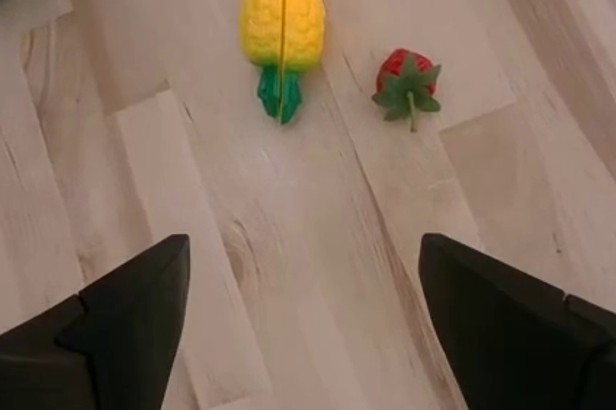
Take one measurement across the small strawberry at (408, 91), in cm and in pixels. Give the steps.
True span ≈ 3.5 cm
Opposite edges: (400, 118), (420, 54)
Span in pixels = √((420 - 400)² + (118 - 54)²) = 67 px
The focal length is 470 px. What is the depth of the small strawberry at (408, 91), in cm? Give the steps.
Depth = focal length × true span / span in pixels = 470 × 3.5 / 67 = 24.6 cm
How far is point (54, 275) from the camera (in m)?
0.296
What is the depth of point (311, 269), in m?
0.271
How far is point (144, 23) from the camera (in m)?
0.305
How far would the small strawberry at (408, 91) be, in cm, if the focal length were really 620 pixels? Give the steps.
Depth = focal length × true span / span in pixels = 620 × 3.5 / 67 = 32.4 cm
